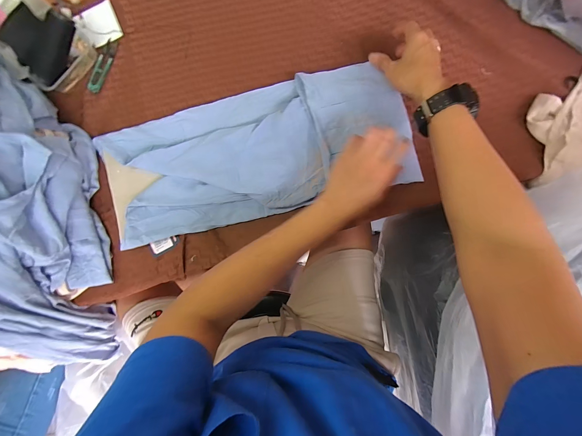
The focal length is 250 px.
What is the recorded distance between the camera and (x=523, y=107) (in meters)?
0.420

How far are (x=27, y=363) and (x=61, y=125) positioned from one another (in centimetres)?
49.8

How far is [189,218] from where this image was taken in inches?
16.74

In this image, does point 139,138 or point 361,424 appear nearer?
point 361,424

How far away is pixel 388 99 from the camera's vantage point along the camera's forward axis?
417mm

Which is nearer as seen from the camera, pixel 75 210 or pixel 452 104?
pixel 452 104

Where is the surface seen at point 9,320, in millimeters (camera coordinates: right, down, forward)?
(-413, 150, 369)

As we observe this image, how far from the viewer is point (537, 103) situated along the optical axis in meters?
0.407

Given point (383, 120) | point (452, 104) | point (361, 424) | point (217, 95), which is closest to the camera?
point (361, 424)

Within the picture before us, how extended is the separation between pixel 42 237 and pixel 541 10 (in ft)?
2.736

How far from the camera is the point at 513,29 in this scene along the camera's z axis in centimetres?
40.8

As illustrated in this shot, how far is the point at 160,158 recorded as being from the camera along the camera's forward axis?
1.389ft

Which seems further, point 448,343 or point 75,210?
point 75,210

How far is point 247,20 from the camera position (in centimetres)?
46.4

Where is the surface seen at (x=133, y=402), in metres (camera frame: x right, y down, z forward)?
(-0.128, 0.149, 0.204)

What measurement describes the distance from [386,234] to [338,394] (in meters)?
0.378

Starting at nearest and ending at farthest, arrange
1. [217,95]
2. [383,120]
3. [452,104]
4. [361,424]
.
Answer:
1. [361,424]
2. [452,104]
3. [383,120]
4. [217,95]

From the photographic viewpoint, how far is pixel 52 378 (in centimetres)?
62.6

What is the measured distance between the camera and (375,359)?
46.0 cm

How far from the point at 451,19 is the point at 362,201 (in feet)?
1.240

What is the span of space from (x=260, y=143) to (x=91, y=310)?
0.447m

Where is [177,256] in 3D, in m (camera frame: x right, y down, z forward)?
(-0.197, 0.066, 0.435)

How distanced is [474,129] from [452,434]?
0.352 m
